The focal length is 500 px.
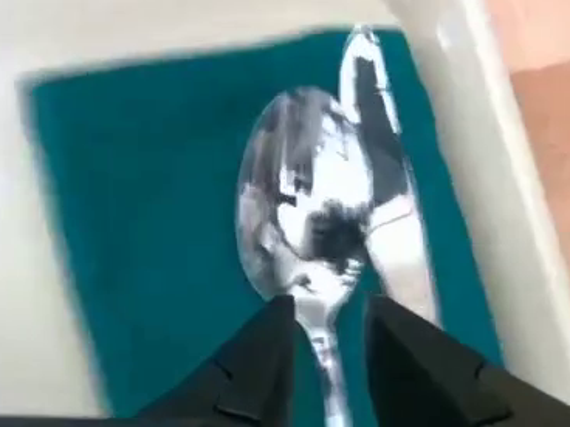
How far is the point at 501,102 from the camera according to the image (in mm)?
183

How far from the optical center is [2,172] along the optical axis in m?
0.138

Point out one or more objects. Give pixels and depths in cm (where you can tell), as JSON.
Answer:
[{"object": "spoon", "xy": [299, 234]}, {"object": "knife", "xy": [381, 149]}, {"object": "dark green napkin", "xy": [154, 212], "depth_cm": 14.6}]

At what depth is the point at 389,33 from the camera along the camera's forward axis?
181mm

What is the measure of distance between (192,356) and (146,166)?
0.058 m

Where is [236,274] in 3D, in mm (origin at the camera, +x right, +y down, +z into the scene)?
(-15, 18, 150)

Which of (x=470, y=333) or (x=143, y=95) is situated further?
(x=470, y=333)

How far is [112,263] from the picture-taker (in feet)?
0.462

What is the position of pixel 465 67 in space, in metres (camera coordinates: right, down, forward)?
(0.065, -0.053, 0.187)

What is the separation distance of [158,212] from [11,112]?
50mm

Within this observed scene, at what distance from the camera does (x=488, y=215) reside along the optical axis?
185 millimetres

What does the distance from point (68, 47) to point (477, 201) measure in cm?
14.8

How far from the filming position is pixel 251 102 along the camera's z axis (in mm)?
161

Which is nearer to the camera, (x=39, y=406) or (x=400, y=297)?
(x=39, y=406)

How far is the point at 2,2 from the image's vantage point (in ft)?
0.468

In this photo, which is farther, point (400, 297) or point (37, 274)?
point (400, 297)

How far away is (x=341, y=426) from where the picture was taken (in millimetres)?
151

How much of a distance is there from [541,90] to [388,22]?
2.90 inches
